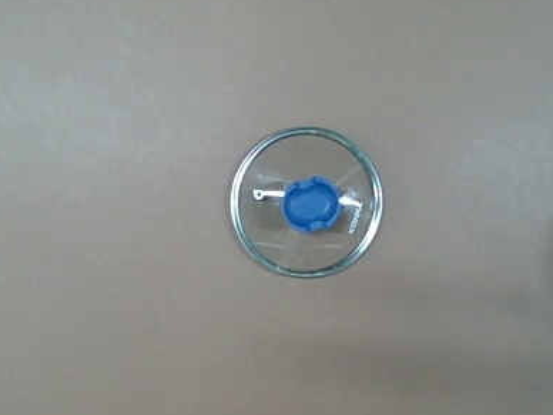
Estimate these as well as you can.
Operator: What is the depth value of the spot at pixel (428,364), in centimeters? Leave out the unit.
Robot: 65.7
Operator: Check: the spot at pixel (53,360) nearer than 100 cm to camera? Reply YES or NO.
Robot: YES.
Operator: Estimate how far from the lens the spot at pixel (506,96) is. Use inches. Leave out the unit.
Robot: 25.6
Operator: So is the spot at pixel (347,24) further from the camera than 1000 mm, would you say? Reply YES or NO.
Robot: NO.
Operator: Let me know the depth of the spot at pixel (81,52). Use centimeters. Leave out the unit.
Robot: 63.1
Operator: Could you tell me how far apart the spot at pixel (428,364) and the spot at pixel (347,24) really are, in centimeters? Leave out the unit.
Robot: 40.5
